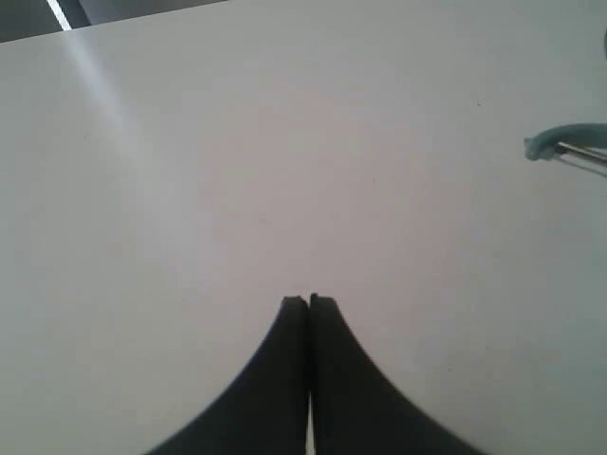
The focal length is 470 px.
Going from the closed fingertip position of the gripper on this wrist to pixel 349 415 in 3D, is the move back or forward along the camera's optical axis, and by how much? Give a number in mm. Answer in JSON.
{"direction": "back", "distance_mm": 51}

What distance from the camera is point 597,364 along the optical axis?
21.8cm

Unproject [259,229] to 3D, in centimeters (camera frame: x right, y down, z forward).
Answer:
(-3.0, 1.6, 32.0)

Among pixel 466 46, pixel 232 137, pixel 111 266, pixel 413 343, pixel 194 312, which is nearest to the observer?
pixel 413 343

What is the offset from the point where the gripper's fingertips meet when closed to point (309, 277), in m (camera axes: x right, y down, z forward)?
(0.003, 0.011, 0.163)

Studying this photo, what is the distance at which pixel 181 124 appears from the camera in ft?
1.450

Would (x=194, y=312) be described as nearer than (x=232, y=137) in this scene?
Yes

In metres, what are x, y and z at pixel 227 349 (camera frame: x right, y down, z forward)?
(-0.041, 0.078, 0.255)

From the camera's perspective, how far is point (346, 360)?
0.085 m

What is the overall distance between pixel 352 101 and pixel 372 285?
207mm

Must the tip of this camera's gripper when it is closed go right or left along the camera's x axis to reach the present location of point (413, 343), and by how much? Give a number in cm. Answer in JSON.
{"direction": "right", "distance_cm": 5.5}

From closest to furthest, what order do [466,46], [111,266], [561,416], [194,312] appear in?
[561,416]
[194,312]
[111,266]
[466,46]

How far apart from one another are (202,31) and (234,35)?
0.176 ft

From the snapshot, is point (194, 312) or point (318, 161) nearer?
point (194, 312)

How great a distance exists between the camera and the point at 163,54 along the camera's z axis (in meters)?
0.569

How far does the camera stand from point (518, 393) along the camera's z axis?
0.214 metres

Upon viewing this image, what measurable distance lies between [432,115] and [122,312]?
278mm

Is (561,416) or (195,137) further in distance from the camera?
(195,137)

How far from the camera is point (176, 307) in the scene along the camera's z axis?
282 mm

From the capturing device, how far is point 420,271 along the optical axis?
273 millimetres

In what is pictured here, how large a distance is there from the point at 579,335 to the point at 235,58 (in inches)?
17.04

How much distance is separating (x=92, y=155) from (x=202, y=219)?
15.7 cm

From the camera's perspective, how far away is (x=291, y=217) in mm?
324

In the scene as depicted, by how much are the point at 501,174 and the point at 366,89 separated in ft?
0.533

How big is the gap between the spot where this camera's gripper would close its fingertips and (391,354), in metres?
0.133

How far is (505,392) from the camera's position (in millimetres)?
215

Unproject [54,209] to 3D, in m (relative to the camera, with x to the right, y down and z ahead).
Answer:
(-0.197, 0.002, 0.375)
